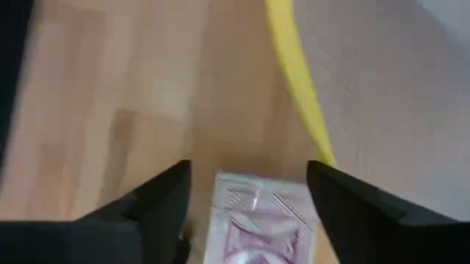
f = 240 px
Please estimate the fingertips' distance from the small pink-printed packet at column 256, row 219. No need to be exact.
approximately 53 millimetres

